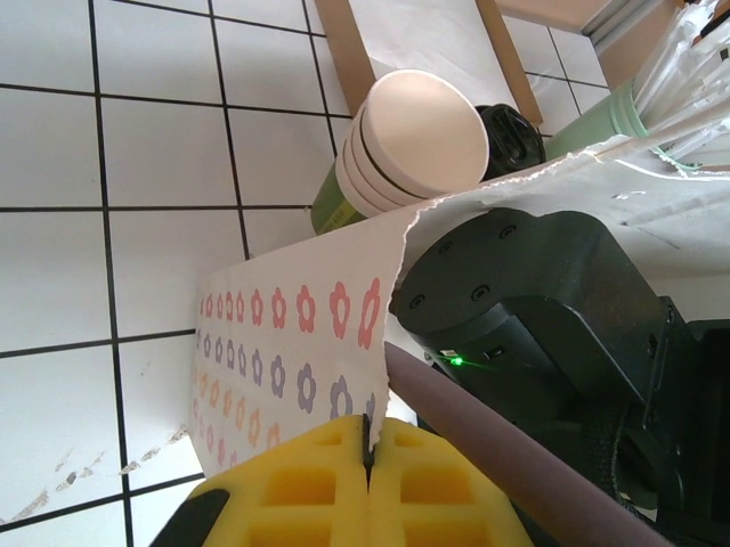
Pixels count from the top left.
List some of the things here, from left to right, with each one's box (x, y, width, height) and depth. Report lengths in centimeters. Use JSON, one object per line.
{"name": "green cup", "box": [310, 163, 56, 72], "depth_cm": 34.2}
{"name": "cardboard box", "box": [316, 0, 227, 125], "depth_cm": 43.9}
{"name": "paper cup", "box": [341, 138, 59, 74], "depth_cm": 29.1}
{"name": "paper cup", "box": [350, 107, 75, 99], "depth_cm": 27.8}
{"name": "paper cup", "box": [362, 70, 126, 128], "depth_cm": 28.4}
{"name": "black plastic lid", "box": [477, 104, 68, 76], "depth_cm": 36.5}
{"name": "green cup", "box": [545, 80, 103, 81], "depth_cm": 41.0}
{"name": "plastic-wrapped straw", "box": [634, 0, 83, 116], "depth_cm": 35.2}
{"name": "plastic-wrapped straw", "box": [663, 119, 67, 41], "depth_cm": 37.8}
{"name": "plastic-wrapped straw", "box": [682, 132, 48, 36], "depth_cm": 37.4}

